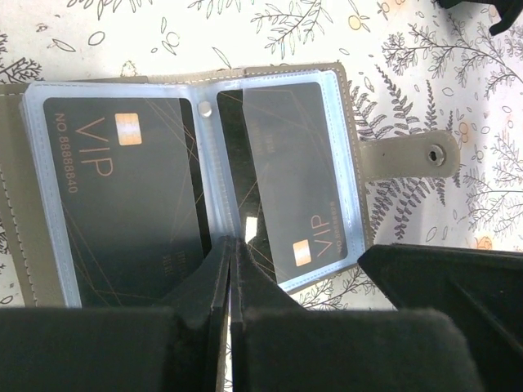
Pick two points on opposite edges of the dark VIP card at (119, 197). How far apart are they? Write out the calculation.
Physical size ≈ 5.0 cm
Edges: (63, 206), (201, 186)
Apparent size = √((201 - 63)² + (206 - 186)²) = 139 px
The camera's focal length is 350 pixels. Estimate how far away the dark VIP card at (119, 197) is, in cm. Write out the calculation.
Distance = focal length × physical size / apparent size = 350 × 5.0 / 139 = 12.6 cm
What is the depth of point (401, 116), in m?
0.203
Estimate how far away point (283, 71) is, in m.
0.168
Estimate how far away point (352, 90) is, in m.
0.187
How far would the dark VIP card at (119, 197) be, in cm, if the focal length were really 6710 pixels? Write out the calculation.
Distance = focal length × physical size / apparent size = 6710 × 5.0 / 139 = 241.4 cm
